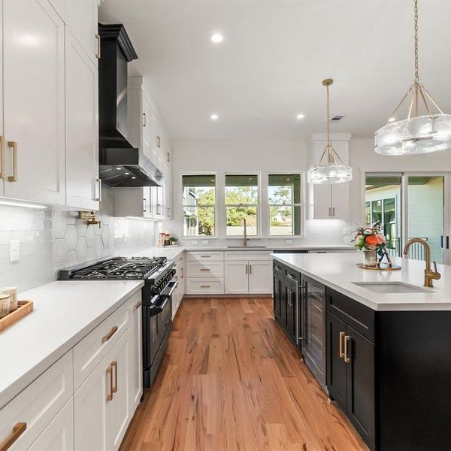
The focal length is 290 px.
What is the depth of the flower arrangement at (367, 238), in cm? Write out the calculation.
Edge pixels: (353, 242), (383, 233)
Real span ≈ 27.7 cm
Span in pixels = √((383 − 353)² + (242 − 233)²) = 31 px
Depth = focal length × real span ÷ span in pixels = 290 × 27.7 ÷ 31 = 259.1 cm
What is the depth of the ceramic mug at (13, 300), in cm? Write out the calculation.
Edge pixels: (5, 287), (15, 309)
Real span ≈ 10.0 cm
Span in pixels = √((15 − 5)² + (309 − 287)²) = 24 px
Depth = focal length × real span ÷ span in pixels = 290 × 10.0 ÷ 24 = 120.8 cm
